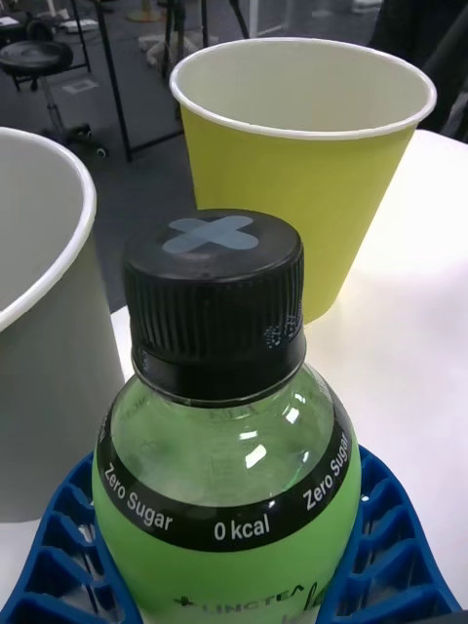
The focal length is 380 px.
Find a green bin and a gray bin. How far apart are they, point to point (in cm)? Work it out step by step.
Green bin: at (292, 185), depth ≈ 27.3 cm
Gray bin: at (39, 390), depth ≈ 19.0 cm
Difference across the image ≈ 19.1 cm
Depth difference = 27.3 − 19.0 = 8.3 cm
Distance = √(difference across the image² + depth difference²) = √(19.1² + 8.3²) = 20.8 cm
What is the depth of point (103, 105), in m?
2.480
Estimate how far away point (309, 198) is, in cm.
28.2
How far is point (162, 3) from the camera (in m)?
2.680
